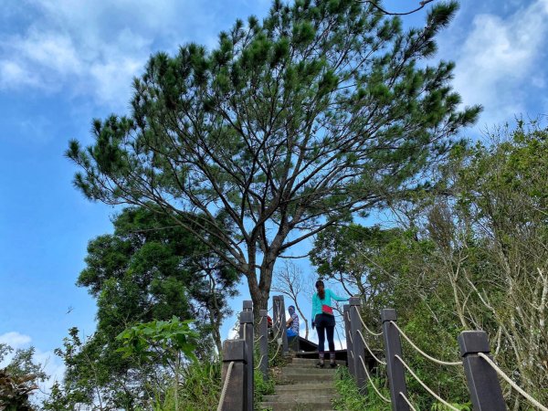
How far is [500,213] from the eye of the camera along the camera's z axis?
4.95 meters

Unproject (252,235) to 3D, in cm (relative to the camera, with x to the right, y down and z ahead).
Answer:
(-39, 54, 849)

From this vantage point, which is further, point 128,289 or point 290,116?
point 128,289

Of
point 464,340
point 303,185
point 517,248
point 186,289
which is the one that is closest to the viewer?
point 464,340

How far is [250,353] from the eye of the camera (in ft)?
11.7

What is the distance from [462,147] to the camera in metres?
6.80

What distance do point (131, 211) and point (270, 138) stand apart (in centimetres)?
503

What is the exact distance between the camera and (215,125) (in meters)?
7.70

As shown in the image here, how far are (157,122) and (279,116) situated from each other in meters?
2.02

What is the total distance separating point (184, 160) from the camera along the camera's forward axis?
26.8 ft

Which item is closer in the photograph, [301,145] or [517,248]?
[517,248]

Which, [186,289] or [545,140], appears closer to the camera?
[545,140]

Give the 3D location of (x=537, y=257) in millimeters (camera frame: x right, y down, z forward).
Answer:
(2362, 462, 4195)

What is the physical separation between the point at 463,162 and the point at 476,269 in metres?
1.34

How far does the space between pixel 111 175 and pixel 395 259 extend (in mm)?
4842

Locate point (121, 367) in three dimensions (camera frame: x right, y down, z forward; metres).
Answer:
(-3.03, 3.23, 9.33)

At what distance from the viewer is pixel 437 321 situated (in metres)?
4.89

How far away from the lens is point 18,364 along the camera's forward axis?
9477mm

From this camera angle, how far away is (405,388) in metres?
3.03

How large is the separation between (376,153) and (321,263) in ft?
11.4

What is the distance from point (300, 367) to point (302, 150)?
11.9 ft

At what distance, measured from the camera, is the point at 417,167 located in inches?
320

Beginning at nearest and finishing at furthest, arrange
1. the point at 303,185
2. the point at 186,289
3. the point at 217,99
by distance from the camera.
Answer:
the point at 217,99 → the point at 303,185 → the point at 186,289
